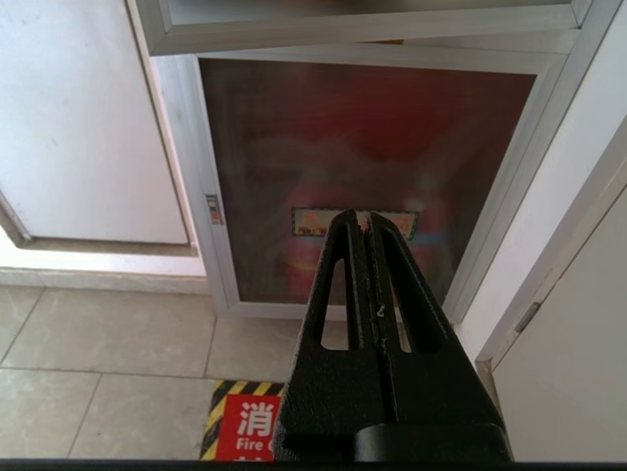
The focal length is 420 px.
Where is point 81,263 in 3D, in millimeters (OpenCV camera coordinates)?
(-742, 89, 1383)

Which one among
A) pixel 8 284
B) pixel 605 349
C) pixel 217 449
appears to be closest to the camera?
pixel 605 349

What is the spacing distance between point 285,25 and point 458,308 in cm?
89.3

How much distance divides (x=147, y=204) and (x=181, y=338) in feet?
1.42

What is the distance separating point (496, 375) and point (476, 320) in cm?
14.4

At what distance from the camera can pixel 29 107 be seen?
3.359 ft

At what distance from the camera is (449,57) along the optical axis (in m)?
0.67

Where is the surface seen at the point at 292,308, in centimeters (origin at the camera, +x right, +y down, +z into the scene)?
(-5.7, 20.2, 118.5)

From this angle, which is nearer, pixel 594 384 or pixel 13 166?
pixel 594 384

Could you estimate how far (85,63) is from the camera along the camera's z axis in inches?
36.99

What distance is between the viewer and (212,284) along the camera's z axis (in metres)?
1.12

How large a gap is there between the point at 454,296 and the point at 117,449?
0.97 meters

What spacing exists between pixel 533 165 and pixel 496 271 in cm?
28.4

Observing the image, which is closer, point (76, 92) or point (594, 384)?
point (594, 384)

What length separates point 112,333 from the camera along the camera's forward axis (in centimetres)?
135.1

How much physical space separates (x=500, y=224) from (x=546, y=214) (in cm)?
15.1

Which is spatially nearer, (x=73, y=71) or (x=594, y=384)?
(x=594, y=384)

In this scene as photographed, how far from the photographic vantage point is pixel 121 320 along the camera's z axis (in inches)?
54.39

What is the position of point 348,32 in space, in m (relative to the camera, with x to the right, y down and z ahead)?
(0.046, -0.268, 0.560)

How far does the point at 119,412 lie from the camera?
3.883ft

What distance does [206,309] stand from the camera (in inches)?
56.09

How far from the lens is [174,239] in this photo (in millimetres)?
1332

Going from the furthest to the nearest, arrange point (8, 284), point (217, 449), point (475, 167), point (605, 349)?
point (8, 284), point (217, 449), point (475, 167), point (605, 349)
